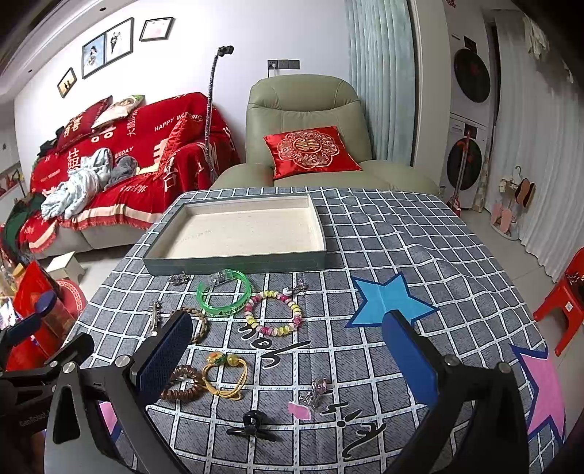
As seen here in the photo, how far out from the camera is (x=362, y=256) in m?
0.351

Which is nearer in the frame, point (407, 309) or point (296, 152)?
point (407, 309)

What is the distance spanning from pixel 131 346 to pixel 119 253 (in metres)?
1.510

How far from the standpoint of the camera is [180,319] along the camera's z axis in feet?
0.303

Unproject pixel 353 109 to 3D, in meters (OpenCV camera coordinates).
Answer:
(0.439, -0.908, 1.204)

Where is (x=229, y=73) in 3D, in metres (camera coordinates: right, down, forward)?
(-0.452, -1.418, 1.364)

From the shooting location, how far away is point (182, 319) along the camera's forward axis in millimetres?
94

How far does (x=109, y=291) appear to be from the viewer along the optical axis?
11.70 inches

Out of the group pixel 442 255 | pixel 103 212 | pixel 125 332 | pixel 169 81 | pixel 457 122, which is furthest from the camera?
pixel 169 81

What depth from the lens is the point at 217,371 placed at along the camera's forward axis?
0.206 meters

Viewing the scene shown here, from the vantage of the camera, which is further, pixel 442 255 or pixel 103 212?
pixel 103 212

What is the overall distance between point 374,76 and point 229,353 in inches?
63.40

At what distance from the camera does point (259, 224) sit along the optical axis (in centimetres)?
43.9

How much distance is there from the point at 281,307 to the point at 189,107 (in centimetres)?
165.1

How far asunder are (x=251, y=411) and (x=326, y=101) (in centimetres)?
151.0

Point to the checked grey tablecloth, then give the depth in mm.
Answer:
(402,237), 376 mm

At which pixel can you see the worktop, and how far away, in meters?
(420, 248), 0.345 meters

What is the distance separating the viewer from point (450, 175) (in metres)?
1.412

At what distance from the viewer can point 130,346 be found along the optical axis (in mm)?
221
